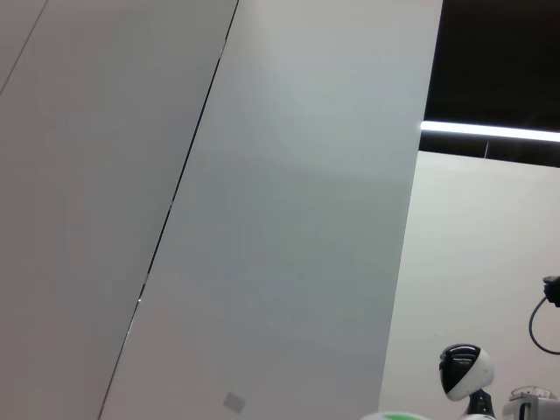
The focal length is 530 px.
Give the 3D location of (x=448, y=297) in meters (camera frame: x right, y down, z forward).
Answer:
(0.838, 0.408, 2.579)

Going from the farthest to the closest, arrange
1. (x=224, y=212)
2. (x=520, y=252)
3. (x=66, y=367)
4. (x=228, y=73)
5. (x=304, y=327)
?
(x=520, y=252), (x=228, y=73), (x=224, y=212), (x=304, y=327), (x=66, y=367)

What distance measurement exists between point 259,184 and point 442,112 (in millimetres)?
3350

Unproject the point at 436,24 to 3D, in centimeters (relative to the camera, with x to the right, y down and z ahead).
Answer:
(31.1, -36.2, 103.3)

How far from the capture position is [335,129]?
96.5cm

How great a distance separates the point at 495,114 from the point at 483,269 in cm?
161.3

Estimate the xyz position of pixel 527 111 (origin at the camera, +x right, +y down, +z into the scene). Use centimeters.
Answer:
(172.1, -68.7, 366.2)

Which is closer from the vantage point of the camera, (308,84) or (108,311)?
(108,311)

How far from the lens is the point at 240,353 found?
0.821m

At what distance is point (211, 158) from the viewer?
0.973 meters

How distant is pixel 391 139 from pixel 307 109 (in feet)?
0.541

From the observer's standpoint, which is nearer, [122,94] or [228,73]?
[122,94]

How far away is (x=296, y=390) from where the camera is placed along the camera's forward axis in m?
0.788

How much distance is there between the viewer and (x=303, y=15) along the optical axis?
3.564 feet

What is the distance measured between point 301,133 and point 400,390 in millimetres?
1788

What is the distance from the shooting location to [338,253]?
34.12 inches

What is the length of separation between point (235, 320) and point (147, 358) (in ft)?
0.488

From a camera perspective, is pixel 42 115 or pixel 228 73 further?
pixel 228 73

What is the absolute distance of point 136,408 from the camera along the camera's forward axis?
810 mm

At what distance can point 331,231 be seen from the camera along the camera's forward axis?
34.77 inches

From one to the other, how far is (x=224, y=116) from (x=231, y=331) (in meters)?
0.406

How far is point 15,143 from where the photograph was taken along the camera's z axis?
0.589m

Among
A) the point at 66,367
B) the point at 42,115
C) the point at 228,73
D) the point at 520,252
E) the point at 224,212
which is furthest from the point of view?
the point at 520,252
